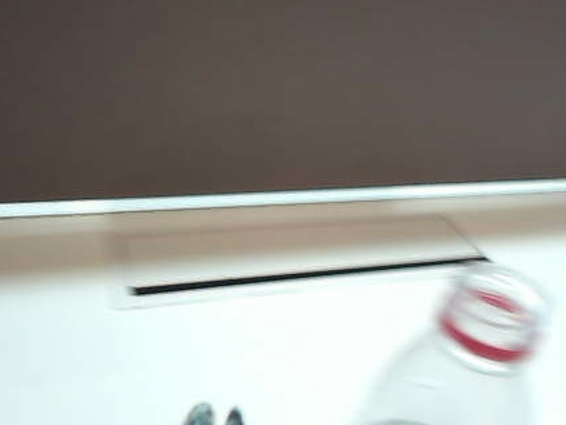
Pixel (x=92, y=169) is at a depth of 57.1 cm.
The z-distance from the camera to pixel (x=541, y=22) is 64.7 cm.
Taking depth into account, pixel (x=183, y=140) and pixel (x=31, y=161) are 13.9 cm apart.
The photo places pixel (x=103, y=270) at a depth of 53.3 cm.
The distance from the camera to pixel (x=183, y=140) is 58.6 cm.
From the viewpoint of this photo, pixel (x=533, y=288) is 61.3 cm away.
